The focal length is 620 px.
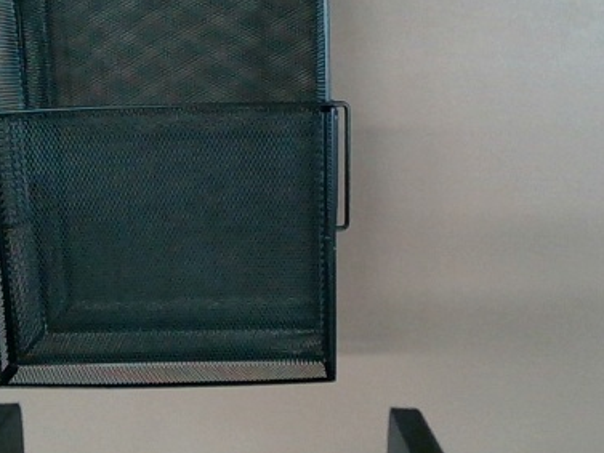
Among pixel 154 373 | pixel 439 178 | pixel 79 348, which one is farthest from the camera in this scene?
pixel 439 178

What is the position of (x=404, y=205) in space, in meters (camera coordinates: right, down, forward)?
(0.094, -0.020, 0.583)

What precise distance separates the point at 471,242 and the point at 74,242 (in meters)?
0.372

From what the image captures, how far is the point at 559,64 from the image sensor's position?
22.15 inches

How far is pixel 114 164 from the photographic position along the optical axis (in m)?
0.551

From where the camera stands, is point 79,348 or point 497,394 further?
point 497,394

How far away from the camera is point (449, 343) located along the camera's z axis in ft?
2.021

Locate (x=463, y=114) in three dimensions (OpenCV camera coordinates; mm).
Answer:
(145, -102, 567)

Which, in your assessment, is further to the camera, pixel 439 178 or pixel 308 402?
pixel 308 402

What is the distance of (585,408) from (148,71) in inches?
20.99

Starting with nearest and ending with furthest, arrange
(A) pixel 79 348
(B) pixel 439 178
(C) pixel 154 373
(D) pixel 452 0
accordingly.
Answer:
(C) pixel 154 373, (A) pixel 79 348, (D) pixel 452 0, (B) pixel 439 178

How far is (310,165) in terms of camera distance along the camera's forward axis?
0.563 metres

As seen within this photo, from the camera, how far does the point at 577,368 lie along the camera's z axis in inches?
24.79

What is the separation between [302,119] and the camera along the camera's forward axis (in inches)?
21.66

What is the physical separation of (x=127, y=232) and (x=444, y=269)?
299 millimetres

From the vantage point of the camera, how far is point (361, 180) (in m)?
0.575

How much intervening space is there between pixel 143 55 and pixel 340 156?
208mm

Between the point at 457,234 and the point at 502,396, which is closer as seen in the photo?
the point at 457,234

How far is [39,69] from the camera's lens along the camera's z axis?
0.511 m

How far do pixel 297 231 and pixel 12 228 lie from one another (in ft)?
0.809

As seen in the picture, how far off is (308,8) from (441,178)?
195mm

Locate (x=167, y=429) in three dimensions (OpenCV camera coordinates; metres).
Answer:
(-0.135, 0.203, 0.619)

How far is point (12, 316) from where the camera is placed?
0.455 metres
